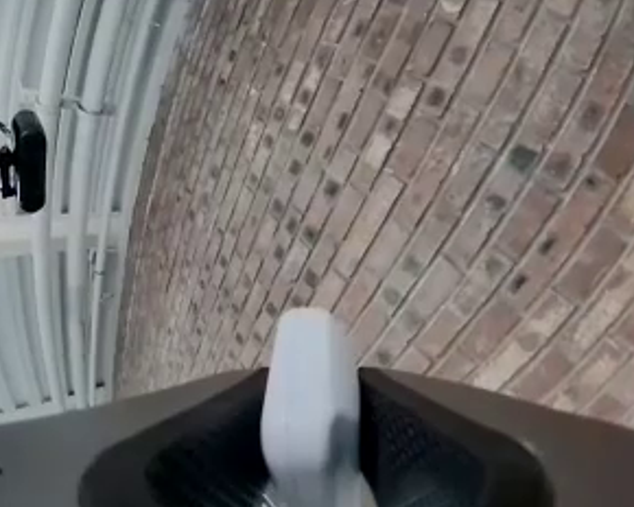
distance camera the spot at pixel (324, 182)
69.1 centimetres or so.
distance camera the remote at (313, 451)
8.5 centimetres or so.
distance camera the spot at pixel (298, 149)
72.8 centimetres or so.
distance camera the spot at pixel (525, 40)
39.5 centimetres or so.
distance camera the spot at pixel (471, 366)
53.8 centimetres or so.
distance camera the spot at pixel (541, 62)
39.1 centimetres or so.
